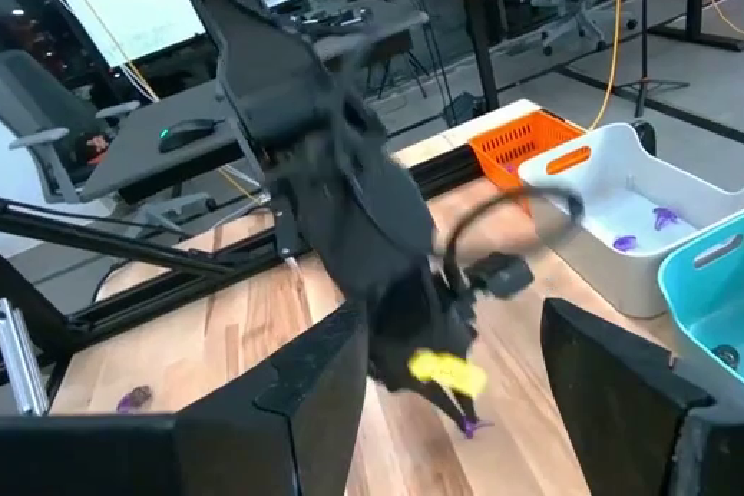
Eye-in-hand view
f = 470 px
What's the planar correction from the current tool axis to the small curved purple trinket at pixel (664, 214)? right: 10 inches; down: 4 inches
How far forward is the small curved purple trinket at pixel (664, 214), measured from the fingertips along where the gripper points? 14 inches
